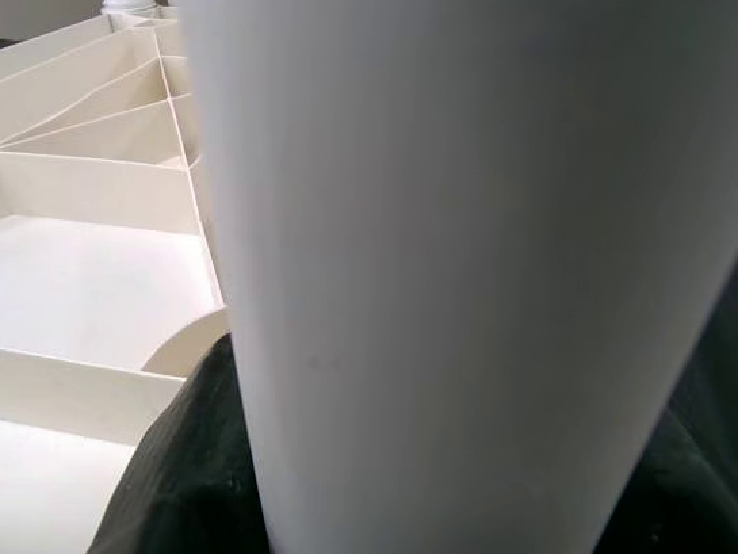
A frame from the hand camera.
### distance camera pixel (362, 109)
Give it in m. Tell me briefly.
Looks like 0.045 m.

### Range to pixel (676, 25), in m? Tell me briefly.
Around 0.041 m.

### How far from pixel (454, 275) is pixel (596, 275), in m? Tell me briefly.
Somewhere around 0.013 m.

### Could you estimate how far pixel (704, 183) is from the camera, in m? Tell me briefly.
Close to 0.048 m.

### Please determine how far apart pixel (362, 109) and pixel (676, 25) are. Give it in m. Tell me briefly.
approx 0.024 m

